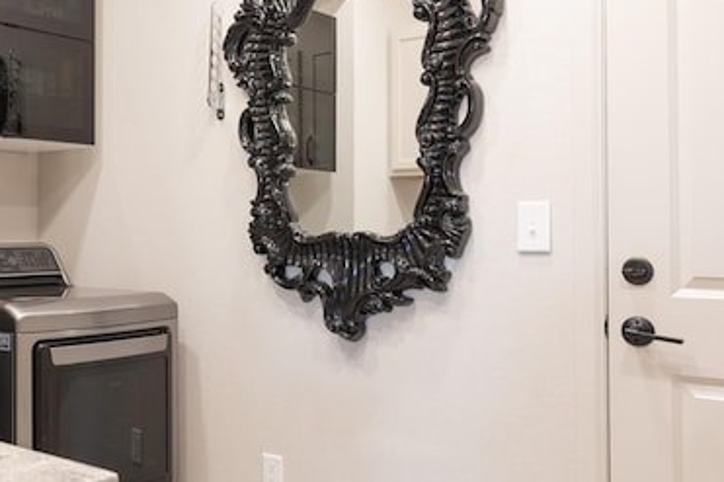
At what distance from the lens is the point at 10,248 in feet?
9.30

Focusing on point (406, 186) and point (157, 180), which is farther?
point (157, 180)

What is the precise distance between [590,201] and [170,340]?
1.33m

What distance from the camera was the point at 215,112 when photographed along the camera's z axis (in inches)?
105

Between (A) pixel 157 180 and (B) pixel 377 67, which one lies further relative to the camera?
(A) pixel 157 180

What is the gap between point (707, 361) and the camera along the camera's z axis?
196cm

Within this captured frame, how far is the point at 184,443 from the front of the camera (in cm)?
278

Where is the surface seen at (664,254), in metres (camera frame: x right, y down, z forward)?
(0.66, 0.03, 2.00)

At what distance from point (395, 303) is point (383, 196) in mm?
289

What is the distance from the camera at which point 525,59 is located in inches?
83.4

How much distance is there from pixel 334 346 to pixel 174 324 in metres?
0.57

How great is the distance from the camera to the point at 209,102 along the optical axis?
2.68 metres

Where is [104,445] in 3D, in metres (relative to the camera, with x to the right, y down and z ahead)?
(-0.74, 0.59, 2.42)

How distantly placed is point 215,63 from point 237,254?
608 millimetres

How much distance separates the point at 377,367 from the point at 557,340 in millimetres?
502

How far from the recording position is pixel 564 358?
2087 millimetres

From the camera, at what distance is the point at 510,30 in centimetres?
214

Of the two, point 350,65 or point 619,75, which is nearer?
point 619,75

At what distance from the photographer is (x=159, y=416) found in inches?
102

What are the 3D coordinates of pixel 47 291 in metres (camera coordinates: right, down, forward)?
(-1.02, 0.17, 2.70)

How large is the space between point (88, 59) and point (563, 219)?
1737 mm
